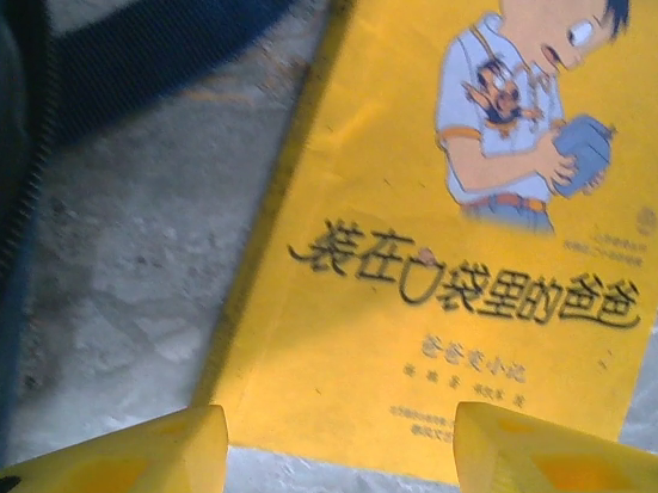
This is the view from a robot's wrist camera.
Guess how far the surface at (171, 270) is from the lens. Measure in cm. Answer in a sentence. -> The distance from the camera to the surface at (171, 270) is 12.3 centimeters.
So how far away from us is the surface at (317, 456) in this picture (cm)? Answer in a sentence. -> From the viewpoint of this photo, the surface at (317, 456) is 13.0 centimeters away.
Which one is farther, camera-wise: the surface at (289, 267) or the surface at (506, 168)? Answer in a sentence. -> Between the surface at (289, 267) and the surface at (506, 168), the object deeper in the scene is the surface at (506, 168).
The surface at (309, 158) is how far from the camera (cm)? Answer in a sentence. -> Relative to the camera, the surface at (309, 158) sits at a depth of 12.1 centimeters.
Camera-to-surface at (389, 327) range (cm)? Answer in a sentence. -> From the viewpoint of this photo, the surface at (389, 327) is 13.3 centimeters away.
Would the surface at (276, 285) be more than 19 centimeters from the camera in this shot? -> no
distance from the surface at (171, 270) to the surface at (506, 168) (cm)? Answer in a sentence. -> The surface at (506, 168) lies at a distance from the surface at (171, 270) of about 10.2 centimeters.
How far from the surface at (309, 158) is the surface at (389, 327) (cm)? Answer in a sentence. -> As the crow flies, the surface at (389, 327) to the surface at (309, 158) is 5.2 centimeters.
